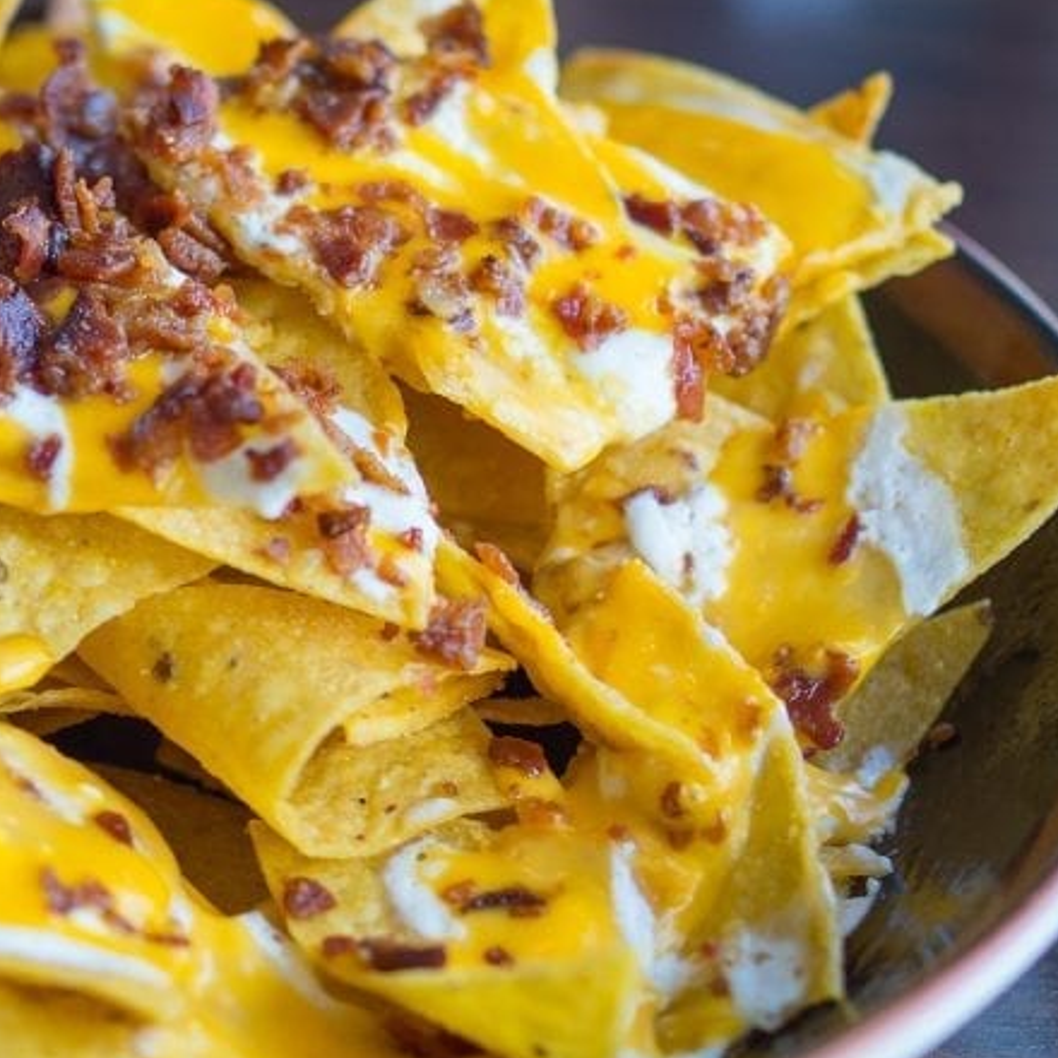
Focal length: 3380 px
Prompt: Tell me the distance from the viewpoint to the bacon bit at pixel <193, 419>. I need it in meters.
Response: About 0.357 meters.

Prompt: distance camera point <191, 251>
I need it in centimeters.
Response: About 37.8 centimeters.

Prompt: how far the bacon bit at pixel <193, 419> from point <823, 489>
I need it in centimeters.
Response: About 7.6 centimeters.

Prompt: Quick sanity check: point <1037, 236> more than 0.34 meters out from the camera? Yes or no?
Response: Yes.

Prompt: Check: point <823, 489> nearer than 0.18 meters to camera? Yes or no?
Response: No.

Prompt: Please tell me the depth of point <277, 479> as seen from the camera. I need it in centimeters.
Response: About 35.3 centimeters.

